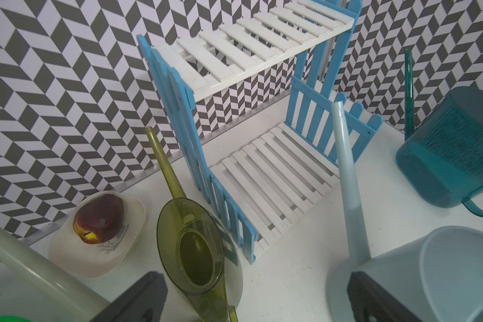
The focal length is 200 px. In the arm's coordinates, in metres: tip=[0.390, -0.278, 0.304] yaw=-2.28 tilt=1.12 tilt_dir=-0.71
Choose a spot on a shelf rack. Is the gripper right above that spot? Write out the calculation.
Shelf rack: pixel (267, 171)
Going straight down, the gripper lands at: (239, 305)
Offset right in the picture ≈ 0.069 m
Offset up in the picture ≈ 0.249 m
Picture right, in the arm's axes = (cos(yaw), sin(yaw)) = (cos(-2.28), sin(-2.28)) = (-0.651, -0.759)
Picture up, in the arm's axes = (-sin(yaw), cos(yaw)) = (0.759, -0.651)
Move = offset right * picture right + offset up * picture up = 0.069 * (-0.651, -0.759) + 0.249 * (0.759, -0.651) = (0.144, -0.214) m
New position = tip + move = (0.390, -0.278) + (0.144, -0.214) = (0.534, -0.492) m
Distance to move = sqrt(0.144^2 + (-0.214)^2) = 0.258 m
Lined up (within 0.02 m)? 0.258 >= 0.02, so no
